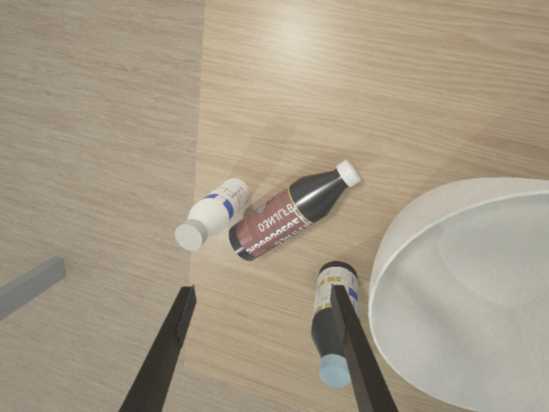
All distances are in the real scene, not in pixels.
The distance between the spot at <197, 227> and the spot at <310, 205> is 0.13 m.
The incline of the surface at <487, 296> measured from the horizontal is 0°.
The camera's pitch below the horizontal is 64°.
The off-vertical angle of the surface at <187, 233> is 90°.
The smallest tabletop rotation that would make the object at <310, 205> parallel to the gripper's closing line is 40°.
